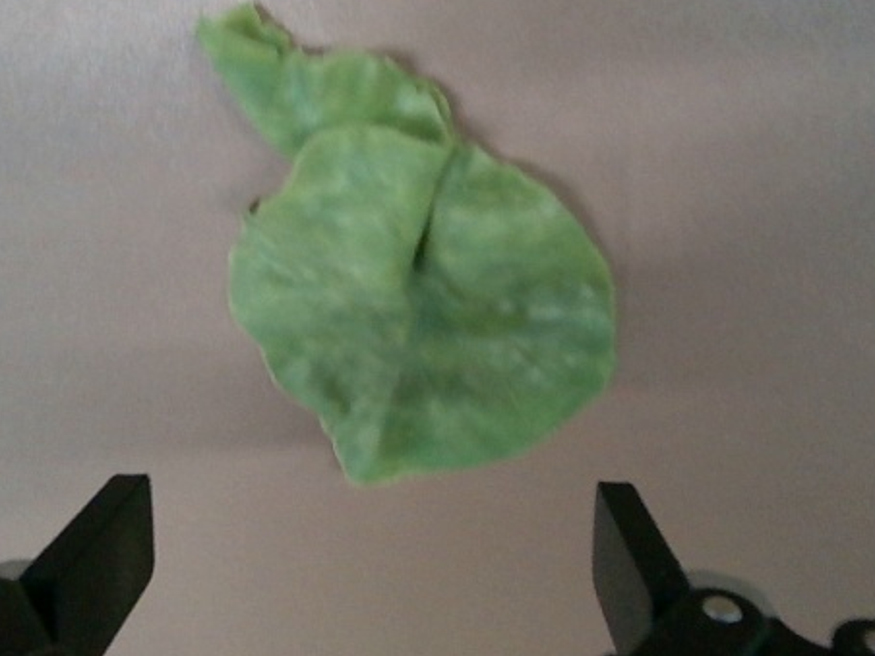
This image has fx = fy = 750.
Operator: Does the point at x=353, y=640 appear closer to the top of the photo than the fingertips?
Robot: no
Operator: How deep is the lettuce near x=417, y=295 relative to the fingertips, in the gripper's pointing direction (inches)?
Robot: 1.9 inches
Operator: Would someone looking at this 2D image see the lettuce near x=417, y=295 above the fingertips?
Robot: yes
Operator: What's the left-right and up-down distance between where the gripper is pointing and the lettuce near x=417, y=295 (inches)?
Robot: right by 0.3 inches, up by 1.6 inches
